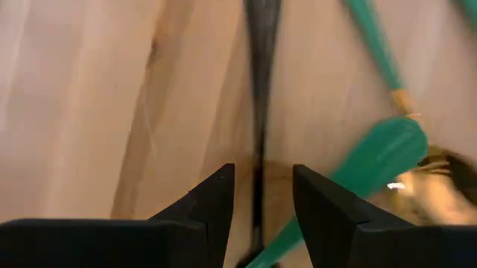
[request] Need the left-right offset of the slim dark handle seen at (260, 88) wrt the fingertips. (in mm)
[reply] 1 millimetre left
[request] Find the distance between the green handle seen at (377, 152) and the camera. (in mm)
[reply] 100 millimetres
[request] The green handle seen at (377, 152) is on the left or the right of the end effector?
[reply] right
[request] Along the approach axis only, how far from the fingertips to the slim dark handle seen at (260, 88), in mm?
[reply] 16 millimetres
